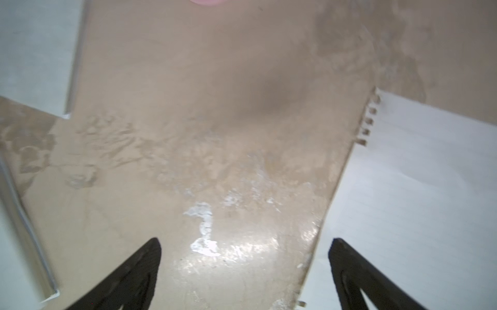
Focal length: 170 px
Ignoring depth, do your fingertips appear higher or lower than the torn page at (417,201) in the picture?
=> Lower
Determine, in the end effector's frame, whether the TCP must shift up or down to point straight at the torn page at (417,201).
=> down
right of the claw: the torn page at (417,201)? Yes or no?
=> Yes
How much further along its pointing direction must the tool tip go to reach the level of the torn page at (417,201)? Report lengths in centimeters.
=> 6.8
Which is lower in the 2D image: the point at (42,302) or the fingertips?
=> The point at (42,302)
